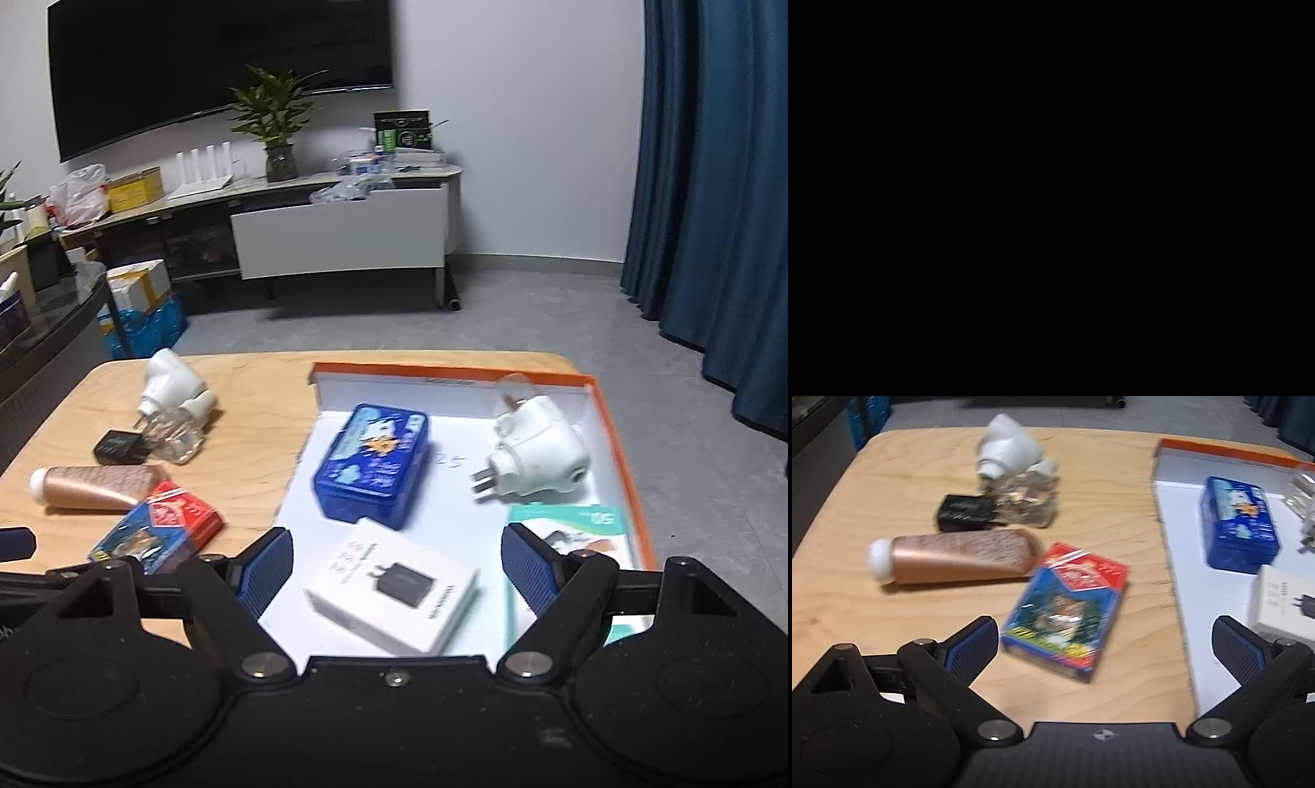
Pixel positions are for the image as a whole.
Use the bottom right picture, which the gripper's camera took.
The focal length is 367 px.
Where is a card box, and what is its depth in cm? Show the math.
Position in the image: (1066, 612)
Edges: (1024, 592), (1113, 627)
Span in pixels = sqrt((1113 - 1024)^2 + (627 - 592)^2) = 96 px
Actual span: about 6.1 cm
Depth = focal length * actual span / span in pixels = 367 * 6.1 / 96 = 23.3 cm
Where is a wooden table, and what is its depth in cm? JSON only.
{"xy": [863, 595], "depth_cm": 22.8}
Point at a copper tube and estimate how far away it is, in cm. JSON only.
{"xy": [955, 555], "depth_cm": 24.0}
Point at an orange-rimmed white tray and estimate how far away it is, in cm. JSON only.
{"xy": [1230, 597], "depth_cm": 27.0}
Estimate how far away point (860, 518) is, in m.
0.28
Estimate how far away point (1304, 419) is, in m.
1.32
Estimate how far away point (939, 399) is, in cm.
130.6
